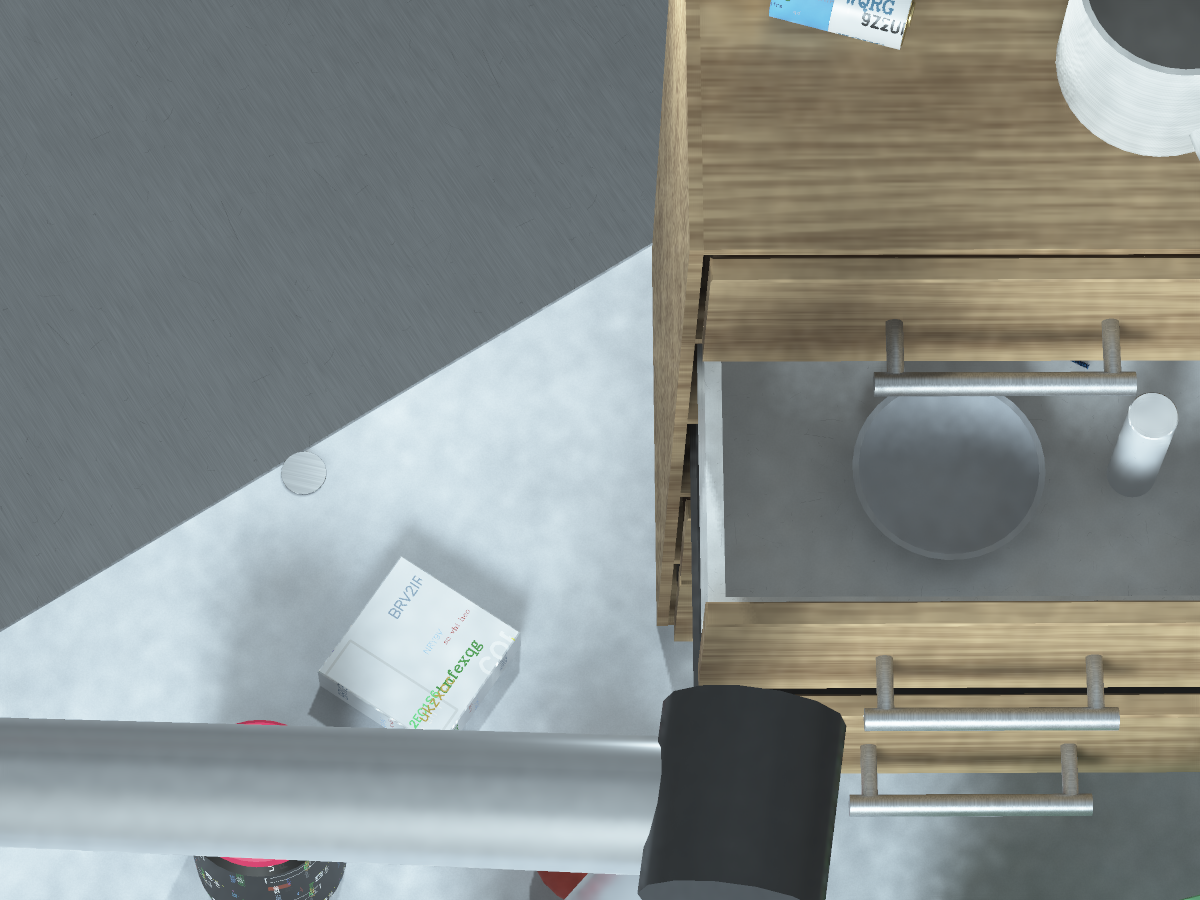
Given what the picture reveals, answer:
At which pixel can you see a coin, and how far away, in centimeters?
[303, 473], 254.0 centimeters

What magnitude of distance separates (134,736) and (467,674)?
587mm

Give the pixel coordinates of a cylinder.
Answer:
[1142, 444]

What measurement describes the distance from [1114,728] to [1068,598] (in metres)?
0.066

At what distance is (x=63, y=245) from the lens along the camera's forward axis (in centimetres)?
332.8

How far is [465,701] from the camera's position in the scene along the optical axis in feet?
8.104

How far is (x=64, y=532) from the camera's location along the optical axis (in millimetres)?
3254

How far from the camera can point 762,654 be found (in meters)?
2.099

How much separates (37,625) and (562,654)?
293mm

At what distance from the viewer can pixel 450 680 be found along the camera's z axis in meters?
2.474

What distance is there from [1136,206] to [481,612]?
607 millimetres

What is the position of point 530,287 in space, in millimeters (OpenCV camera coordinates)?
(-51, -120, 3323)

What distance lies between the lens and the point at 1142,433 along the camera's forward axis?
2107 millimetres

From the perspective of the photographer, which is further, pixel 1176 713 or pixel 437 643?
pixel 437 643

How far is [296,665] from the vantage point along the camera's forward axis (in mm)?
2505

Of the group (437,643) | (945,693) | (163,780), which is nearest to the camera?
(163,780)

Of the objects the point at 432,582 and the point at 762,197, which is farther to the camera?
the point at 432,582

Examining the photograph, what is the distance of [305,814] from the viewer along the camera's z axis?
1851 mm

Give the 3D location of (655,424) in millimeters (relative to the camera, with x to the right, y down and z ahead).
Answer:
(31, -14, 2525)
